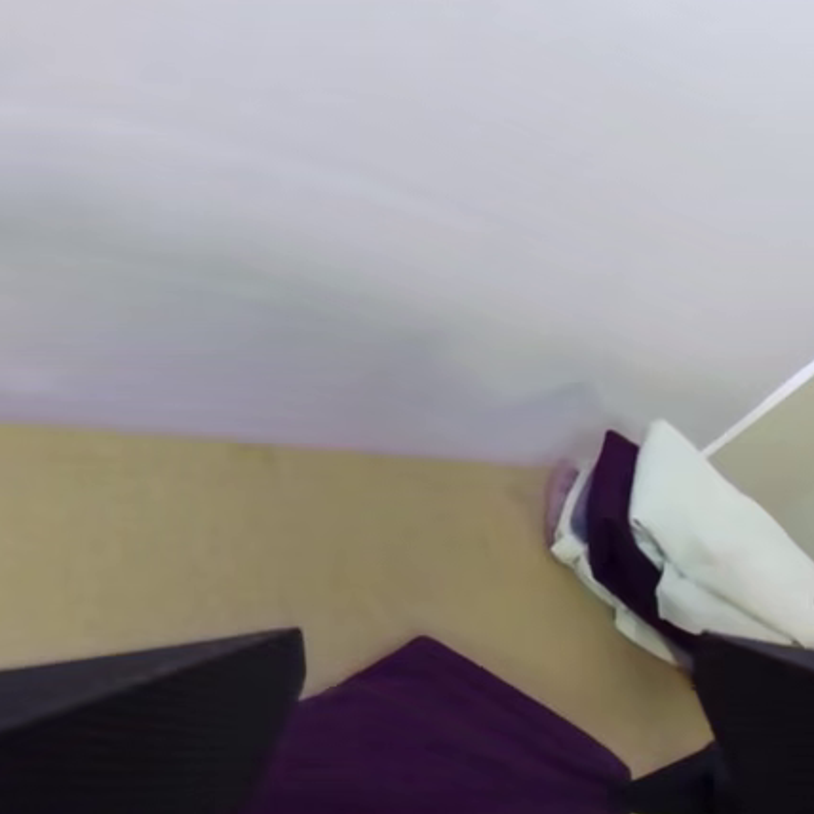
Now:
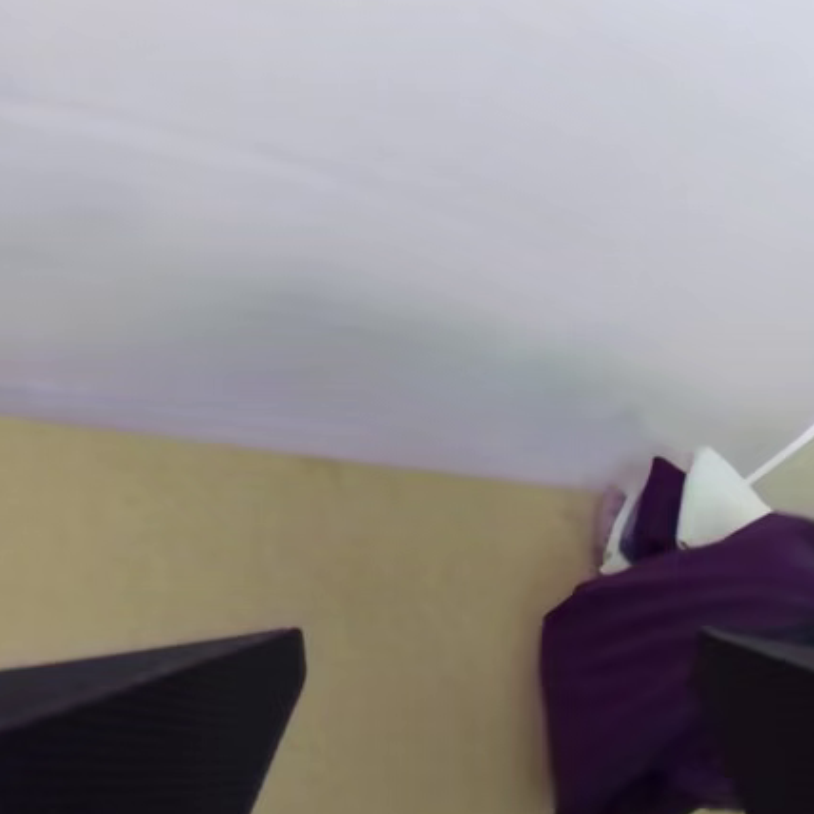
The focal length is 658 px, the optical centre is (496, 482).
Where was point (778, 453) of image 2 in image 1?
[735, 425]
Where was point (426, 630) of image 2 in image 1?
[371, 619]
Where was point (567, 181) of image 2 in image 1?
[508, 150]
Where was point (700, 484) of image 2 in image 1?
[655, 458]
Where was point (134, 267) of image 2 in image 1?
[60, 255]
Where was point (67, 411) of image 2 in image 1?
[3, 407]
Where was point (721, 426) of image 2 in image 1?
[675, 398]
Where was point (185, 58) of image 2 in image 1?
[104, 36]
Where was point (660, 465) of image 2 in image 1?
[613, 438]
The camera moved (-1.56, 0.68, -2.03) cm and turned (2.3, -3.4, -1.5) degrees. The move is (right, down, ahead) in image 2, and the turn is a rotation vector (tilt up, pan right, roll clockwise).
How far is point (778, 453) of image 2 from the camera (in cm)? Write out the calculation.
In image 1: (735, 425)
Lens distortion: too large to triangulate
Depth ~ 114.1 cm
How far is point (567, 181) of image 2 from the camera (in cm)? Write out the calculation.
In image 1: (508, 150)
Lens distortion: too large to triangulate
Depth ~ 51.6 cm
